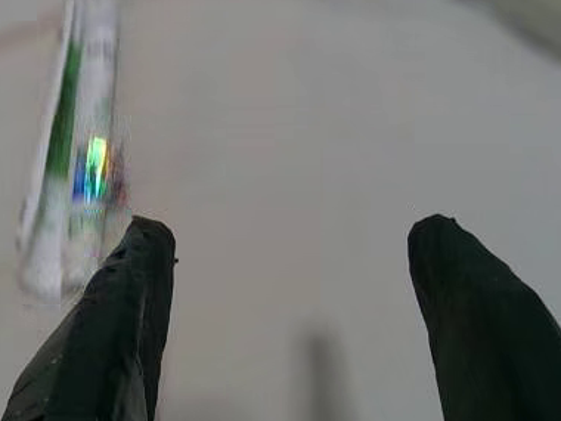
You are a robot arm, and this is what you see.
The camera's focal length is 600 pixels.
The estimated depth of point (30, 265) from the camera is 0.199 m.
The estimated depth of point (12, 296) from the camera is 0.193 m.
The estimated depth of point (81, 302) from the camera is 0.077 m.
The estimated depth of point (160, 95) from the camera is 0.237 m.
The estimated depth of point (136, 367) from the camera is 0.074 m.
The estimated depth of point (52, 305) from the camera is 0.192 m.
